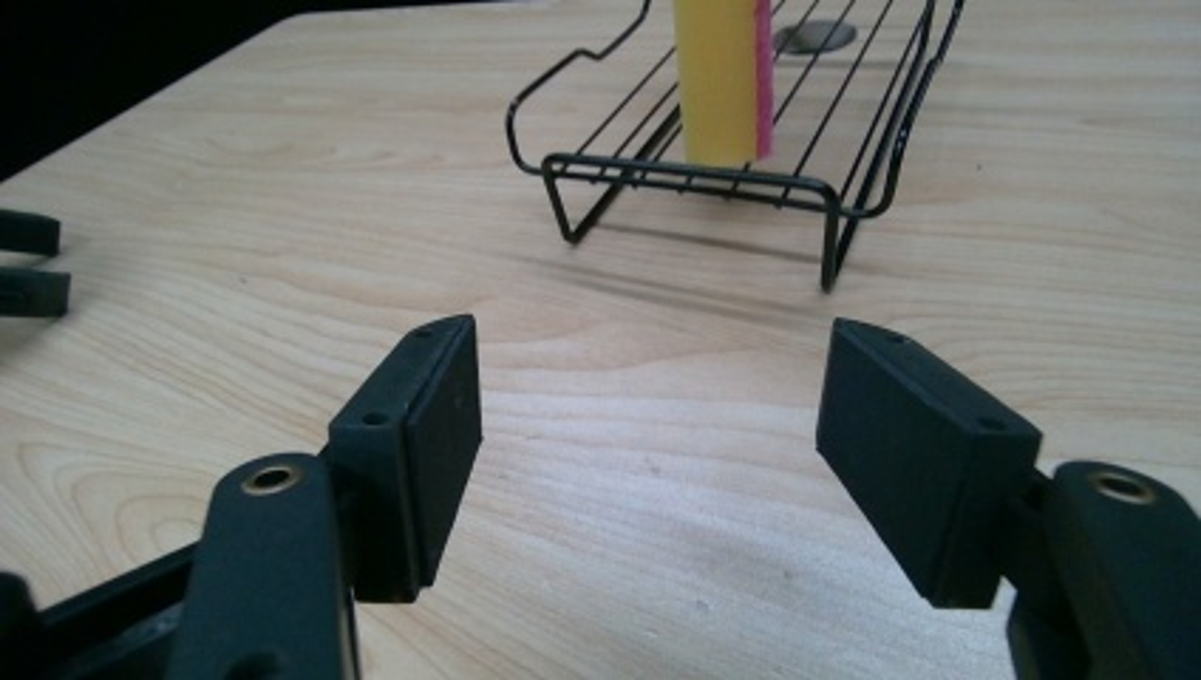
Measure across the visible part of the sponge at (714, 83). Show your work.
Physical size ≈ 2.9 cm
Edge pixels: (681, 83), (771, 83)
Apparent size = 771 - 681 = 90 px
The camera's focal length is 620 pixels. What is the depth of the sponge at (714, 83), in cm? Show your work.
Depth = focal length · physical size / apparent size = 620 · 2.9 / 90 = 20.0 cm
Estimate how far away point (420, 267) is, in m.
0.278
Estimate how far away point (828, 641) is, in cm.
14.2
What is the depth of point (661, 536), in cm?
16.8
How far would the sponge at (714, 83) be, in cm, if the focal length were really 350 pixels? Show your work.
Depth = focal length · physical size / apparent size = 350 · 2.9 / 90 = 11.3 cm
